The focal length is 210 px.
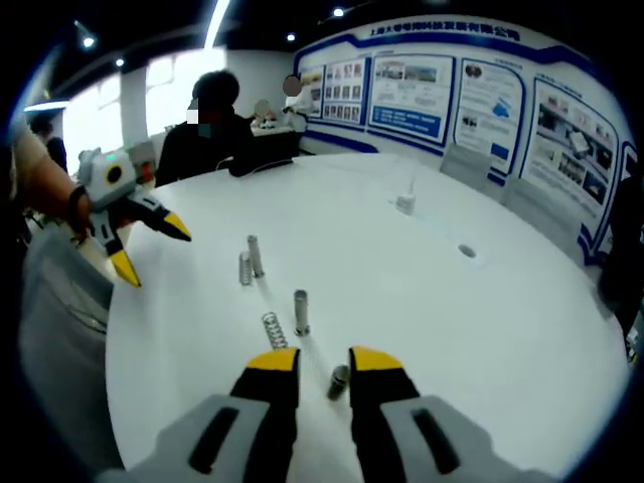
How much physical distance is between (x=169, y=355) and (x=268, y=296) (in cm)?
13.8

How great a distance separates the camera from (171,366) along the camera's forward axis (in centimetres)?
14.6

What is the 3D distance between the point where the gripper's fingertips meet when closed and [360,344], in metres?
0.09

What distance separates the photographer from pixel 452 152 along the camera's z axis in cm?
152.5

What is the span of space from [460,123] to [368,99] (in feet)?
4.48

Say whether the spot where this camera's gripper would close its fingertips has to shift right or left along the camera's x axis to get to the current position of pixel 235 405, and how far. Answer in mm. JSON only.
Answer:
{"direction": "left", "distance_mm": 33}

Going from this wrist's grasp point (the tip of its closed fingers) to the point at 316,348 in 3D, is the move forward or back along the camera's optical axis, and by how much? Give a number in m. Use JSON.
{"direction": "forward", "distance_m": 0.065}

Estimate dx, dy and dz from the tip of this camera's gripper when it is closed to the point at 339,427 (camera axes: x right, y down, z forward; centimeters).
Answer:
(0.8, 8.6, 0.3)

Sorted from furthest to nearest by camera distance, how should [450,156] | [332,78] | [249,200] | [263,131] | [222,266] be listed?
[332,78], [263,131], [450,156], [249,200], [222,266]

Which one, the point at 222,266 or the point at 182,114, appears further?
the point at 182,114

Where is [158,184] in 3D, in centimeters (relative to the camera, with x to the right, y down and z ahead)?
(-74.1, -28.5, 69.1)

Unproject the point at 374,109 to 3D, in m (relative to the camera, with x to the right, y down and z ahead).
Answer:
(0.657, -1.853, 2.308)

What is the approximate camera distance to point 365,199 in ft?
1.59

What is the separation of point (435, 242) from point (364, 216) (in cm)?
14.8

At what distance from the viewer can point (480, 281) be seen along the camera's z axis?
280 mm

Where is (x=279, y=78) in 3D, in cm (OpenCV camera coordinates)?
(-100.8, -372.1, 344.4)

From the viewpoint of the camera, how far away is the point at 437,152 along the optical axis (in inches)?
73.10

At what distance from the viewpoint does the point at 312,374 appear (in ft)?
0.55

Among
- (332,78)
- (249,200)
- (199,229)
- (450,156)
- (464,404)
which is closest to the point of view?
(464,404)

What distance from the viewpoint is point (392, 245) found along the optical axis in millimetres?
342

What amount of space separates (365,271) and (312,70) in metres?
4.42

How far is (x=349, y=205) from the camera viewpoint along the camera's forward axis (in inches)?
17.63

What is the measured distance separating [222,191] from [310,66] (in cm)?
424.0

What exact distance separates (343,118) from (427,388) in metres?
3.51

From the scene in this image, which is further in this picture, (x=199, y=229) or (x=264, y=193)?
(x=264, y=193)

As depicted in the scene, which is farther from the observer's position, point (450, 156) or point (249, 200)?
point (450, 156)

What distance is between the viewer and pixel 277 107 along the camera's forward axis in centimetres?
380.7
